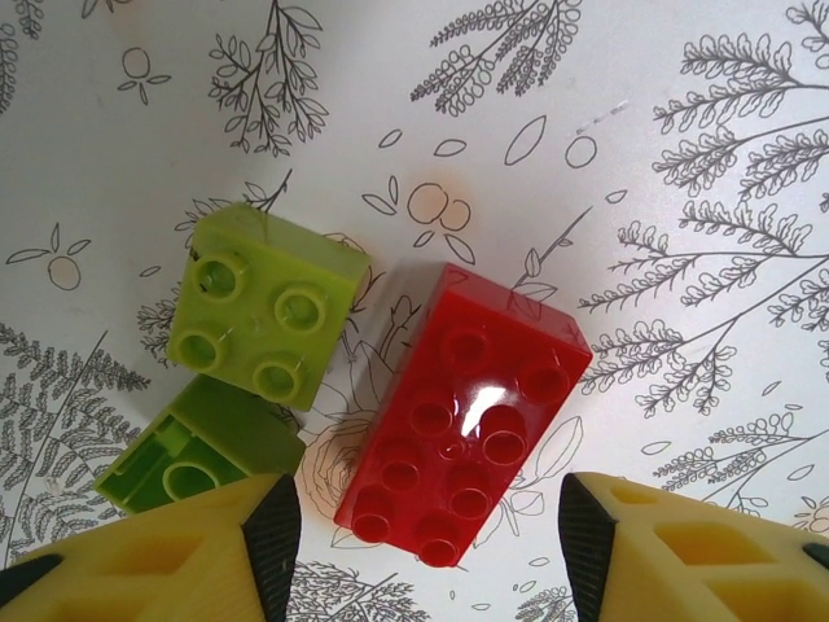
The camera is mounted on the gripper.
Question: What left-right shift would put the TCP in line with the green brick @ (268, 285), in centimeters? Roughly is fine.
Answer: 3cm to the left

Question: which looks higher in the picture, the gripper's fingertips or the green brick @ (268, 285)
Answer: the green brick @ (268, 285)

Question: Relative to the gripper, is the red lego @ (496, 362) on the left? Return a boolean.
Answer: false

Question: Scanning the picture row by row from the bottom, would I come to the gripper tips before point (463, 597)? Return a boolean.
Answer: false

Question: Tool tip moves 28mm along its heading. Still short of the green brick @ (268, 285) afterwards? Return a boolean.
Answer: false

